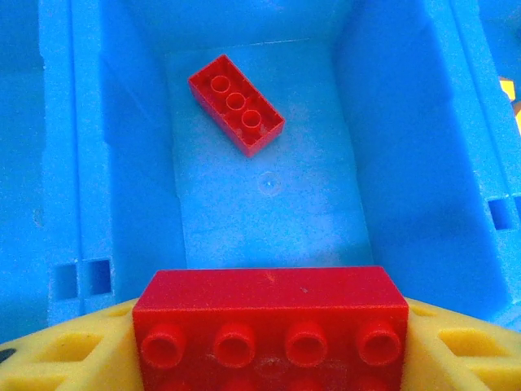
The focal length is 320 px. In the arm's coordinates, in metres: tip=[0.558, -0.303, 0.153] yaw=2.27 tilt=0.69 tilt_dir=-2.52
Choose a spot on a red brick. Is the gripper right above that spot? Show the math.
Red brick: at (270, 313)
Where the gripper would land: (268, 316)
Offset right in the image ≈ -0.002 m
Offset up in the image ≈ 0.003 m
Image right, in the arm's axes = (cos(yaw), sin(yaw)) = (cos(2.27), sin(2.27)) = (-0.644, 0.765)
Image up, in the arm's axes = (-sin(yaw), cos(yaw)) = (-0.765, -0.644)
Move = offset right × image right + offset up × image up = -0.002 × (-0.644, 0.765) + 0.003 × (-0.765, -0.644) = (-0.001, -0.003) m
Target = tip + move = (0.558, -0.303) + (-0.001, -0.003) = (0.557, -0.306) m
Distance to move = √((-0.001)² + (-0.003)²) = 0.003 m
Lined up (within 0.02 m)? 0.003 < 0.02, so yes
